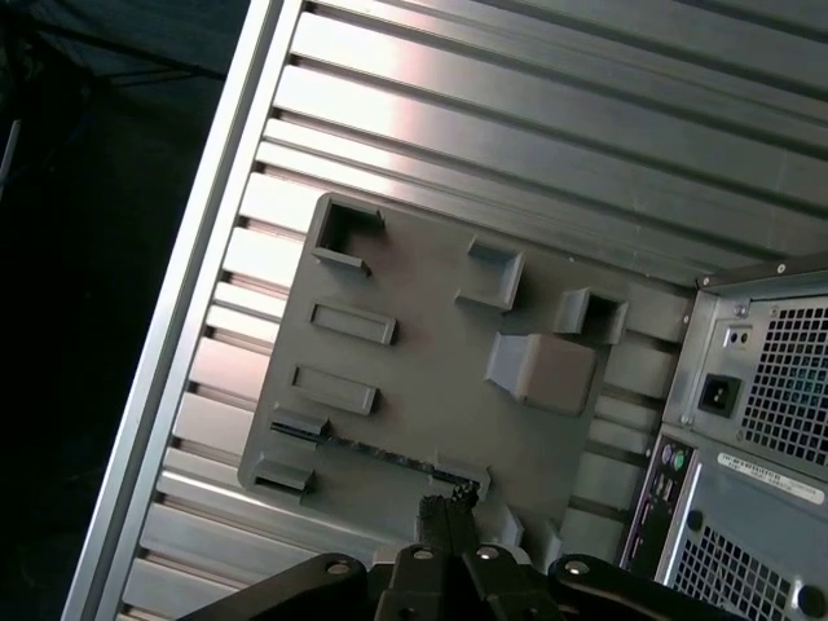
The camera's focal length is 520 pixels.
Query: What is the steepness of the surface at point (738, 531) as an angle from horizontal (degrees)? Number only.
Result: 90
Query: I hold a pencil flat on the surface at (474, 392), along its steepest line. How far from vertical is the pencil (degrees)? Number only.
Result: 89
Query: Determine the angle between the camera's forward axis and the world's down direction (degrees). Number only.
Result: 3
